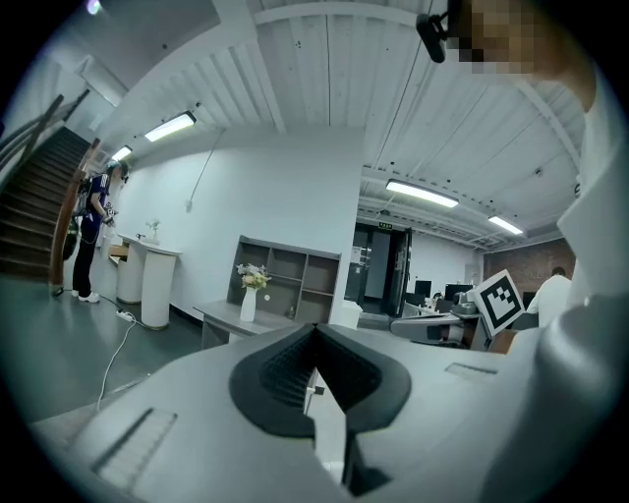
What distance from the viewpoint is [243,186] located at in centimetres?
142.0

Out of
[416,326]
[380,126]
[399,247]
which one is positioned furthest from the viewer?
[399,247]

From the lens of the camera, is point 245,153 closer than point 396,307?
Yes

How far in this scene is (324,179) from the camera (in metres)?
1.349

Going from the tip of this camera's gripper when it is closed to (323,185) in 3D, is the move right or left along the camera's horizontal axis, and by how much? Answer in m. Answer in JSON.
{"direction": "right", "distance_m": 0.089}

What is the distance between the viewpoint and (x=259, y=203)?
136.7 cm

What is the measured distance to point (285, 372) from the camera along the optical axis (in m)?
0.068

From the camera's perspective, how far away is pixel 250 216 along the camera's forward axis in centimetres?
135.6

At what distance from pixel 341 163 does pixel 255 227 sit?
1070mm

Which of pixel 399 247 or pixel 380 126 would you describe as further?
pixel 399 247

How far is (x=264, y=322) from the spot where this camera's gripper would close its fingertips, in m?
0.998

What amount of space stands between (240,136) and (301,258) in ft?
6.066

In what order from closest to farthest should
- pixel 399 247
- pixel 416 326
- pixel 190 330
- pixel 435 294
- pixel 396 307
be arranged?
pixel 416 326 → pixel 190 330 → pixel 435 294 → pixel 396 307 → pixel 399 247

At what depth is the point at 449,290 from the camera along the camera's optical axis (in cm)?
194.8

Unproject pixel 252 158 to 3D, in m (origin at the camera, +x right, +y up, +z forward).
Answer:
(-0.705, 1.058, 1.472)

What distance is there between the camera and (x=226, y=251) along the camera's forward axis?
132.6 cm

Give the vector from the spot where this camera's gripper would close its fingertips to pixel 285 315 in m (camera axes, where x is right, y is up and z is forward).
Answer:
(-0.246, -0.502, 1.077)

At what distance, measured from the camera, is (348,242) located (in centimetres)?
124.0

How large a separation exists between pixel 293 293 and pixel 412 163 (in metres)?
2.348

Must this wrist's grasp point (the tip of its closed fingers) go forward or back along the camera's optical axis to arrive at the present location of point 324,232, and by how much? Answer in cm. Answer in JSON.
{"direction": "forward", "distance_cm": 115.8}

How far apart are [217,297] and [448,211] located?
13.560 ft

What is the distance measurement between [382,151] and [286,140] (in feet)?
4.249

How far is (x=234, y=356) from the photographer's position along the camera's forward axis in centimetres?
6.0

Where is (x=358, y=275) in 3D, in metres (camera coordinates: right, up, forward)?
(1.174, -0.659, 3.781)

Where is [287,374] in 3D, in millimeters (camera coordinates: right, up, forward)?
(-15, -71, 69)

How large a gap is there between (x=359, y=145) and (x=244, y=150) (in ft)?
4.431

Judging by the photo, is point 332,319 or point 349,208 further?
point 349,208
